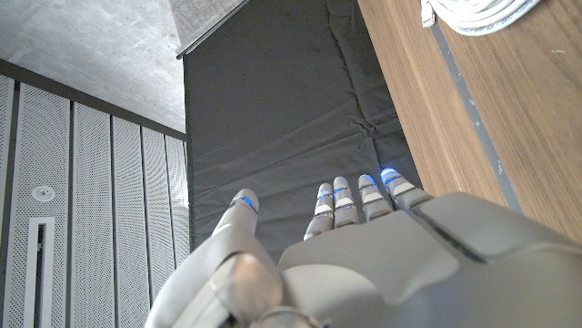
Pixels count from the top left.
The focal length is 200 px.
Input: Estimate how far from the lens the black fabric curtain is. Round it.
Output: Around 77 centimetres
